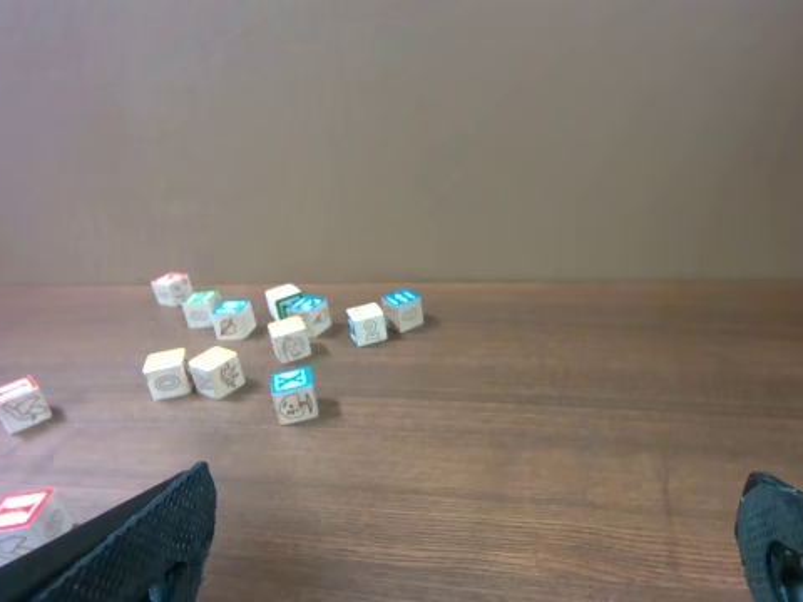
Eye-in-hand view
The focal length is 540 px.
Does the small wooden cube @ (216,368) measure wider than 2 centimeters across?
Yes
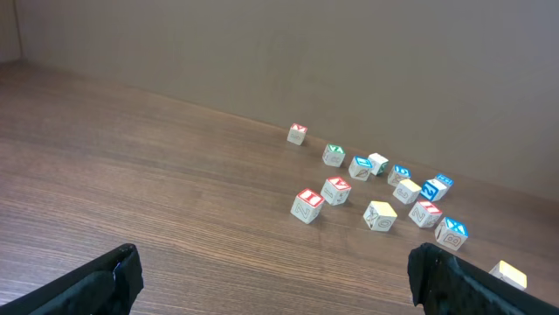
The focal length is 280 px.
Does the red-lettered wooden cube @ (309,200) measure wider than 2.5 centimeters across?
Yes
